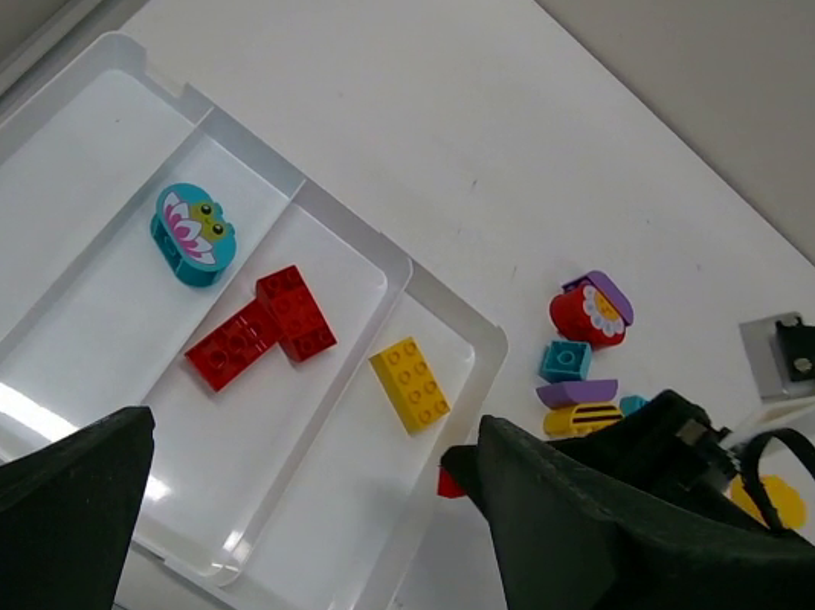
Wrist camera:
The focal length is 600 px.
[request] Taking x to grow rightward, would the offset dx = x_object - x_centre for the teal brick at 194,231 be positive or negative?
[reply] Negative
[request] With left and right reversed by mistake, which of the yellow brick at 409,383 or the teal brick at 194,231 would be picked as 'the one on the left'?
[reply] The yellow brick
